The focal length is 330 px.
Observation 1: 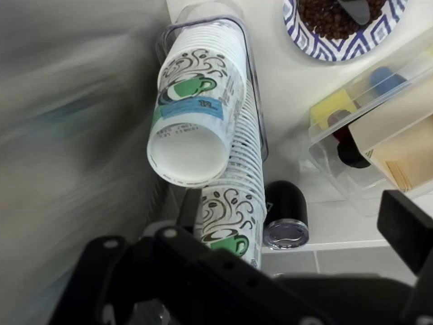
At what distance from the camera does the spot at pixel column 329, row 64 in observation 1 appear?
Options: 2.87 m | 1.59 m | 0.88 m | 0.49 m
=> 0.49 m
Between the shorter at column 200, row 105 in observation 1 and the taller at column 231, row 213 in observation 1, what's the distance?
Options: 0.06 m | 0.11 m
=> 0.11 m
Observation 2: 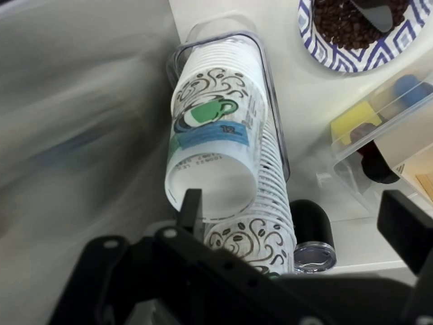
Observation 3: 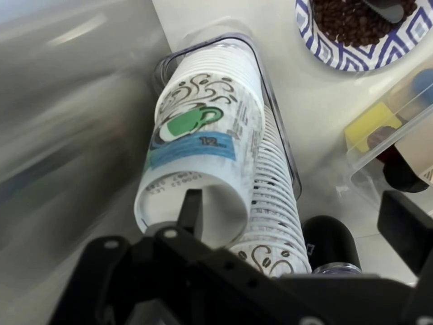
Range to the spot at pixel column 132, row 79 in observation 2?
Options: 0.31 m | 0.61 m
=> 0.31 m
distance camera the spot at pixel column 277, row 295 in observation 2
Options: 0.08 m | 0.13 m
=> 0.08 m
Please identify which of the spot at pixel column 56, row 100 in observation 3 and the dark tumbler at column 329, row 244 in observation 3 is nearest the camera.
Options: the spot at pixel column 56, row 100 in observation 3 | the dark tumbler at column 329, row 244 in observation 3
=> the spot at pixel column 56, row 100 in observation 3
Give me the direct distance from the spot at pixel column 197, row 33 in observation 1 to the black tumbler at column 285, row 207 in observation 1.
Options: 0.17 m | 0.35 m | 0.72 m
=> 0.35 m
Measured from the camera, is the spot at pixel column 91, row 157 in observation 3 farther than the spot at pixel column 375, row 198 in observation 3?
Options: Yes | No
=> No
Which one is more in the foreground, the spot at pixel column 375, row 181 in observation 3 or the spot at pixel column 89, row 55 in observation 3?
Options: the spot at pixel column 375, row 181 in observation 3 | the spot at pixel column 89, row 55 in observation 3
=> the spot at pixel column 89, row 55 in observation 3
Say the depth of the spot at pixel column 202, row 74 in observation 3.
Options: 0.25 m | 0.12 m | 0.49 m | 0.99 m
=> 0.25 m
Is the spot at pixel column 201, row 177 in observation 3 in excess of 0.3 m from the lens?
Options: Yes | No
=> No
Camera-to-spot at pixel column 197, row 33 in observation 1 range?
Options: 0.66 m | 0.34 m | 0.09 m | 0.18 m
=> 0.34 m
